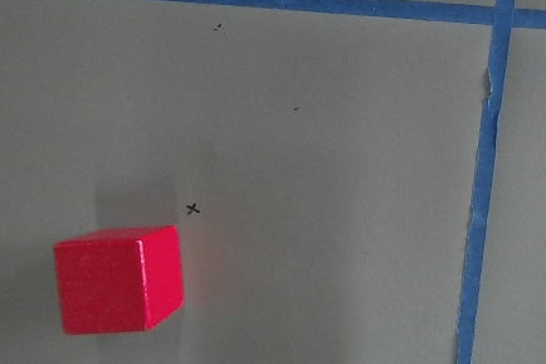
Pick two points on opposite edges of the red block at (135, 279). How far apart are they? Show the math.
Actual size ~ 6.5 cm
Endpoints: (59, 284), (182, 276)
Size in the image = sqrt((182 - 59)**2 + (284 - 276)**2) = 123 px
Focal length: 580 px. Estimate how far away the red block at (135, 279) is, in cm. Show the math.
Depth = focal length * actual size / size in the image = 580 * 6.5 / 123 = 30.7 cm
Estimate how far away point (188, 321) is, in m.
0.350
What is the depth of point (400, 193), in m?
0.333
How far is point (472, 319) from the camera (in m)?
0.335
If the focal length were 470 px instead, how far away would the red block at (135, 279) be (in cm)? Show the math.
Depth = focal length * actual size / size in the image = 470 * 6.5 / 123 = 24.8 cm
